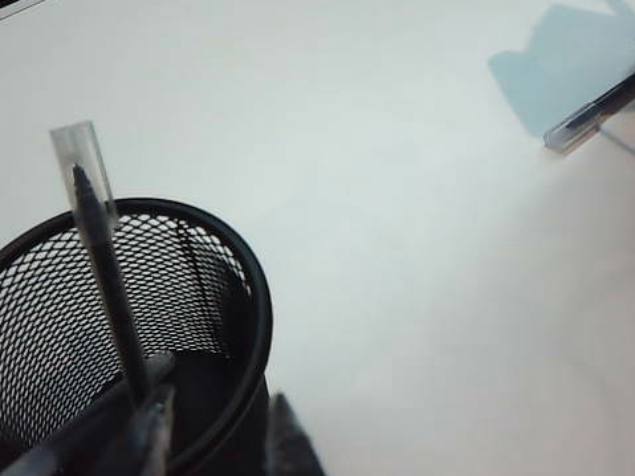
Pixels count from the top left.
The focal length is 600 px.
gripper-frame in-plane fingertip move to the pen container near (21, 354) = 7.2 cm left, 6.2 cm down
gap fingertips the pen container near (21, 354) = 12.0 cm
